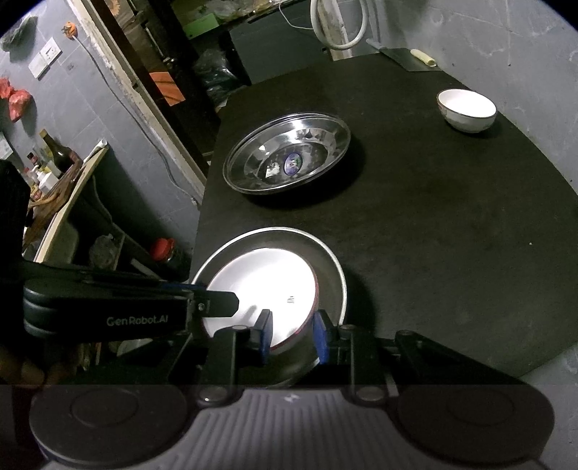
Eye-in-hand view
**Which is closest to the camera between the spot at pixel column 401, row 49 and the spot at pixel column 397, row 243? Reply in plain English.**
Pretty sure it's the spot at pixel column 397, row 243.

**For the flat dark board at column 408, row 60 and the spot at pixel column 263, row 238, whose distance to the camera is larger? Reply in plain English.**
The flat dark board at column 408, row 60, I'd say.

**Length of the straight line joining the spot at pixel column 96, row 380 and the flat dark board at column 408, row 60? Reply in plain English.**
The distance is about 26.8 inches.

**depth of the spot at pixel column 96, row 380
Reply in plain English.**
2.0 inches, roughly.

